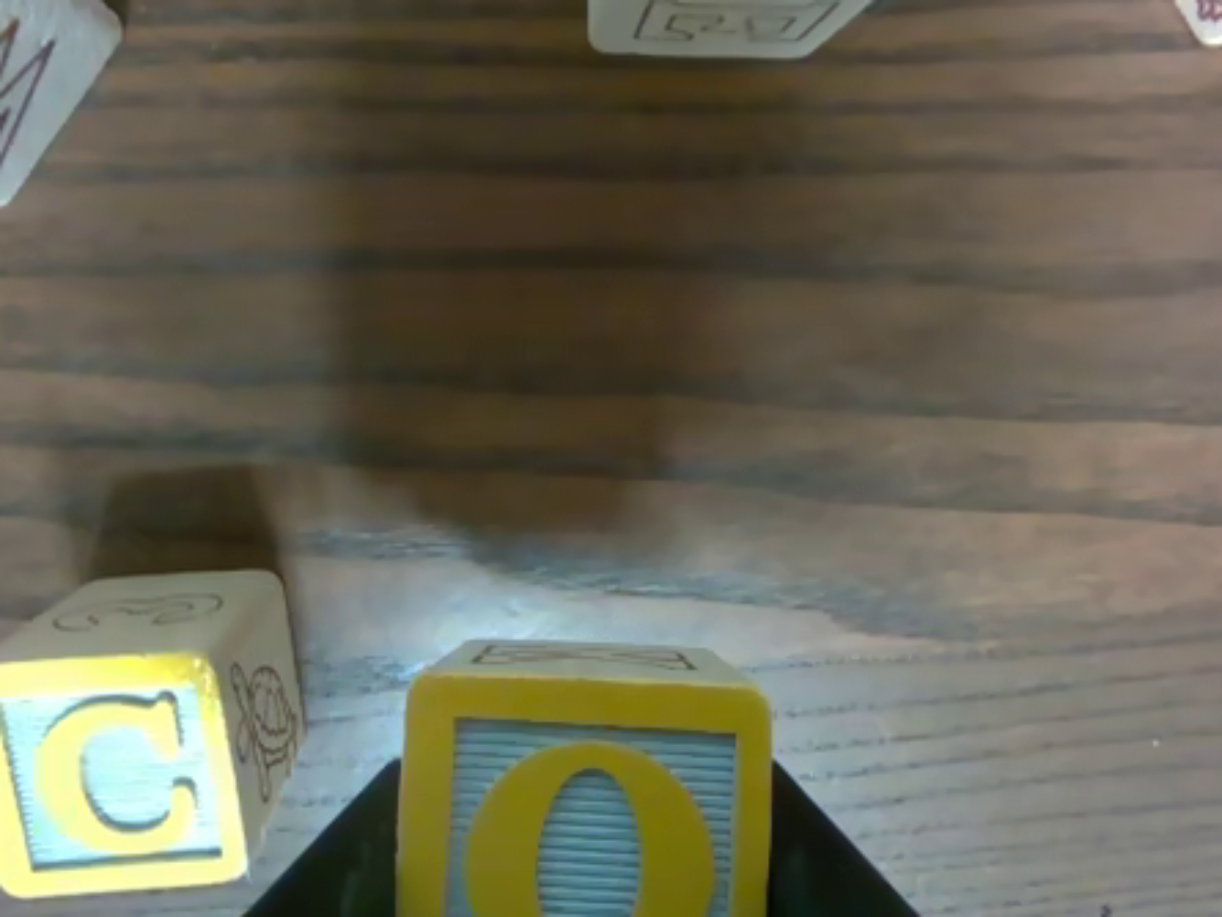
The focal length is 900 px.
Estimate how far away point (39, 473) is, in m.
0.12
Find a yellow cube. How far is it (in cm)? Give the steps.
Position in the image: (589, 759)
Edges: (402, 815), (770, 815)
Size in pixels = 770 - 402 = 368 px
Physical size ~ 2.9 cm
Distance = focal length * physical size / size in pixels = 900 * 2.9 / 368 = 7.1 cm
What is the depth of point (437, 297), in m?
0.12
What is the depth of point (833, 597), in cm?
13.4
